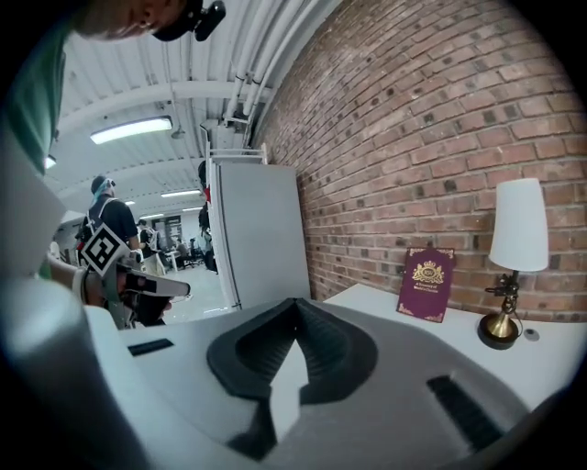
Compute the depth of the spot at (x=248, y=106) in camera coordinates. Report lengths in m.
~1.238 meters.
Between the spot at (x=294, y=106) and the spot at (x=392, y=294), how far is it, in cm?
~141.6 centimeters.
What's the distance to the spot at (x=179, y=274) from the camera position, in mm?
~3646 millimeters.
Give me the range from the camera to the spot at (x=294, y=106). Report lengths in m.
~0.903 meters.
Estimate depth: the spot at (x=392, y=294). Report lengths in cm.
~48.8 centimeters.
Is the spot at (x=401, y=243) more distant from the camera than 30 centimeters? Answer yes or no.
Yes.
